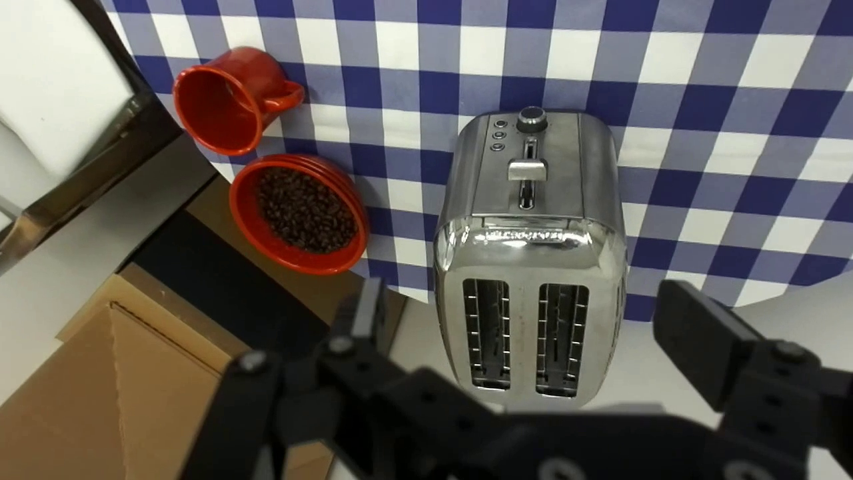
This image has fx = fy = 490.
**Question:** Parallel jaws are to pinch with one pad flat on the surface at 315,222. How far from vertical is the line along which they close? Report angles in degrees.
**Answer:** 4 degrees

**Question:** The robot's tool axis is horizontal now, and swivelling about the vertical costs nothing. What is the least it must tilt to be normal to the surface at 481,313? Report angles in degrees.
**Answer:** 51 degrees

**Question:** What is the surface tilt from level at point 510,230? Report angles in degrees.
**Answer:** 44 degrees

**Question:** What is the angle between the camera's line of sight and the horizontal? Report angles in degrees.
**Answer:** 49 degrees

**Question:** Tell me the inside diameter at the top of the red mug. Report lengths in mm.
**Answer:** 80 millimetres

